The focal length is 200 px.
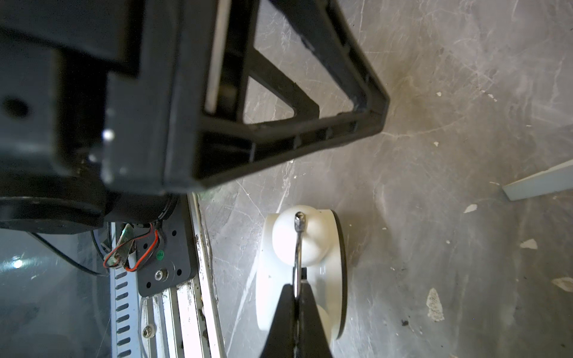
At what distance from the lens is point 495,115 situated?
184 mm

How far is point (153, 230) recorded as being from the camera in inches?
9.09

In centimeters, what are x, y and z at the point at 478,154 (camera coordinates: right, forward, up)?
(16.6, 18.0, 2.2)

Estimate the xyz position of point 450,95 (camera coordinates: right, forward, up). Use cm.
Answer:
(15.5, 19.8, 7.8)

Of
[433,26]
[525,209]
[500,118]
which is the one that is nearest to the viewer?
[525,209]

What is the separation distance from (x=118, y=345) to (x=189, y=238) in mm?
131

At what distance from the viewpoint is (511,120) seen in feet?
0.590

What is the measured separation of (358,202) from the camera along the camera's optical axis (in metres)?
0.195

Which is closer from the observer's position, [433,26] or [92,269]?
[433,26]

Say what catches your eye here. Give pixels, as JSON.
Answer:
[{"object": "bell clock", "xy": [272, 279]}]

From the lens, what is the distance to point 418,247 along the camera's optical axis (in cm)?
17.4

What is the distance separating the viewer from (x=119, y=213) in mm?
194

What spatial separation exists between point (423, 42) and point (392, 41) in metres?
0.032

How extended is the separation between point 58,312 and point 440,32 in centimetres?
54.6

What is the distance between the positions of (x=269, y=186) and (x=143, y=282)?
6.66 inches

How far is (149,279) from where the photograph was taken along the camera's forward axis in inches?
8.64

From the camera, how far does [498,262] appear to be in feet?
0.521

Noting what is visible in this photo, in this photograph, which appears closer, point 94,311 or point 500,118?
point 500,118
